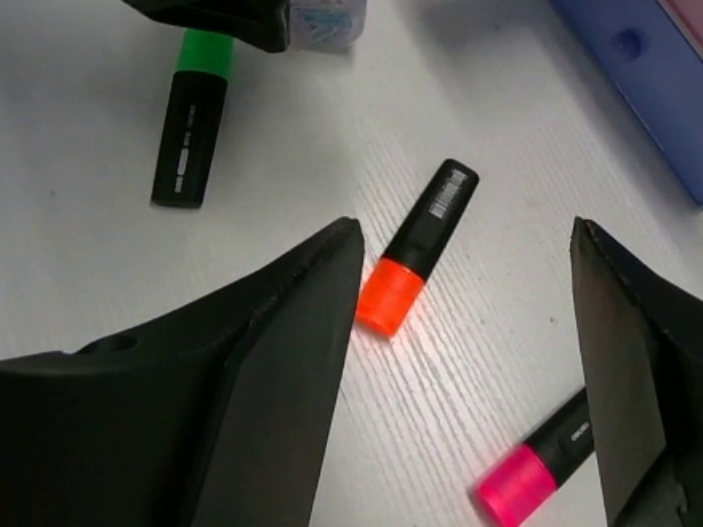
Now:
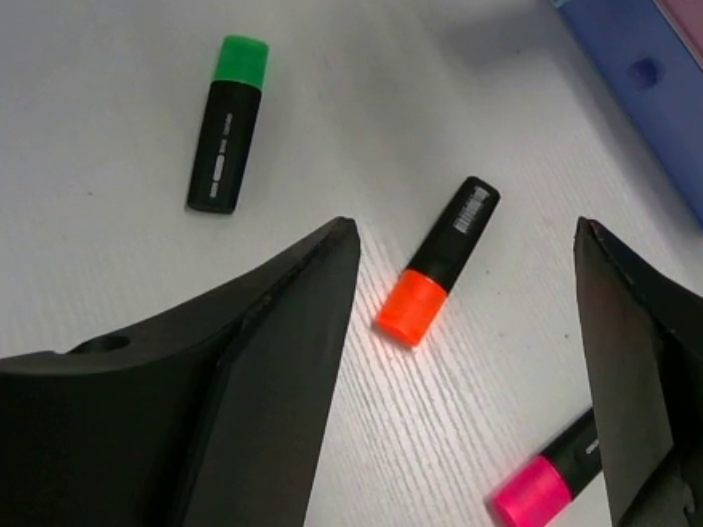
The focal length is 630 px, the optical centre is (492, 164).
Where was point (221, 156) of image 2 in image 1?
[186, 149]
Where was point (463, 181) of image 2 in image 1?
[440, 165]
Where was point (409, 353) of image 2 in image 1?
[386, 343]
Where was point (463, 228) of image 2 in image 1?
[440, 213]
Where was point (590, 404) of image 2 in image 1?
[576, 391]
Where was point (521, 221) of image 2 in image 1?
[502, 203]
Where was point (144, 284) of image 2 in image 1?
[111, 284]
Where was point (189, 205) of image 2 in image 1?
[154, 201]
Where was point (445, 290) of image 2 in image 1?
[423, 278]
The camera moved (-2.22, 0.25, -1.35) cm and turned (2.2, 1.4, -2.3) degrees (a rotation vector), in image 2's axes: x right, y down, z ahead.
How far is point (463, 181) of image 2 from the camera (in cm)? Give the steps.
Same point in image 1: (440, 165)
Lens distortion: small
Corrected for the turn = (440, 165) rotated by (-2.2, -1.4, 2.3) degrees = (424, 187)
Disparity in x = 424 − 463 = -39 px
Pixels from centre = 424 − 492 = -68 px
Depth = (focal length × move right − pixels from centre × move ahead) / disparity = (630 × (-2.22) − (-68) × (-1.35)) / (-39) = (-1398.6 − 91.8) / (-39) = -1490.4 / (-39) = 38.2 cm
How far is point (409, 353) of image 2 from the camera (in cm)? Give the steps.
Same point in image 1: (386, 343)
Lens distortion: small
Corrected for the turn = (386, 343) rotated by (-2.2, -1.4, 2.3) degrees = (361, 366)
Disparity in x = 361 − 409 = -48 px
Pixels from centre = 361 − 492 = -131 px
Depth = (focal length × move right − pixels from centre × move ahead) / disparity = (630 × (-2.22) − (-131) × (-1.35)) / (-48) = (-1398.6 − 176.85) / (-48) = -1575.45 / (-48) = 32.8 cm
